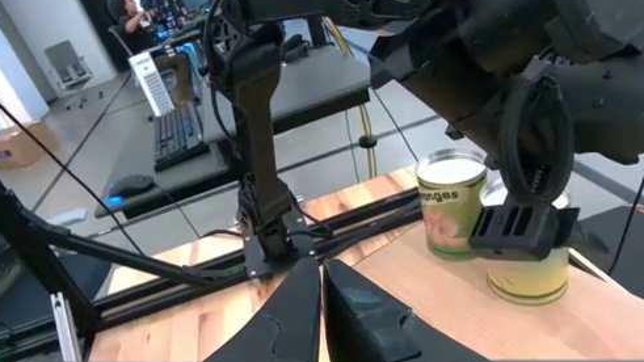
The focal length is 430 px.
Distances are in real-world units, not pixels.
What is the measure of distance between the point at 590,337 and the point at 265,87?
410mm

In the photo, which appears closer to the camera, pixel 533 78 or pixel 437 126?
pixel 533 78

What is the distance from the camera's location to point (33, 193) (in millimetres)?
3428

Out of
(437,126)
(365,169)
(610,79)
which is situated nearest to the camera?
(610,79)

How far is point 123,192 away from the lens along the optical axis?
992mm

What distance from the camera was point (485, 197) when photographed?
15.33 inches

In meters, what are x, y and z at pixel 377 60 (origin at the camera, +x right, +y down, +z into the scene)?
(0.038, -0.084, 0.308)

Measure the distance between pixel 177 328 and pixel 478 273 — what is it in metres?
0.485

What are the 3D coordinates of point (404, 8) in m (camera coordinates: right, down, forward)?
(0.049, -0.103, 0.265)

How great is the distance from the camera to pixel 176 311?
2.334ft

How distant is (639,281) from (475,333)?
1504mm

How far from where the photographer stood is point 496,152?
1.004 feet

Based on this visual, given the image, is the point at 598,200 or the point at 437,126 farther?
the point at 437,126

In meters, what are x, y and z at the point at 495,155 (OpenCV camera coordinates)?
(0.120, -0.018, 0.310)

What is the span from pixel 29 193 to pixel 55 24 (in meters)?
2.765

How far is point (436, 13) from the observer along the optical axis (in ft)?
0.860

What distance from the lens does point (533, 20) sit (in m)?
0.224

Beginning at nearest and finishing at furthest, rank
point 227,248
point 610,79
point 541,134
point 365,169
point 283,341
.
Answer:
point 283,341, point 610,79, point 541,134, point 227,248, point 365,169

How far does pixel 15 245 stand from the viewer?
1.937 ft

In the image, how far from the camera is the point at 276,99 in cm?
109.4

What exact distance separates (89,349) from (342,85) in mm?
772

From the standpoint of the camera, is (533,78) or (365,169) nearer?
(533,78)

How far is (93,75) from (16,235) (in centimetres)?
571.3
